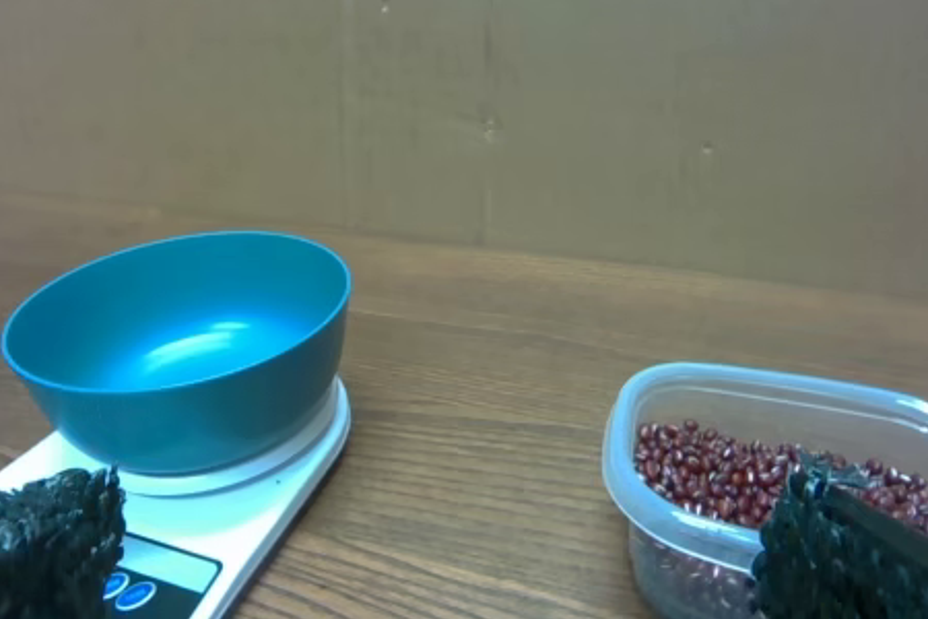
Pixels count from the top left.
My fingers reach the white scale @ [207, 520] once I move 12 cm to the left, 17 cm down and 16 cm forward.
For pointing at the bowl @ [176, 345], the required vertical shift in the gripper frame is down.
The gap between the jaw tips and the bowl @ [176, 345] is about 36 cm.
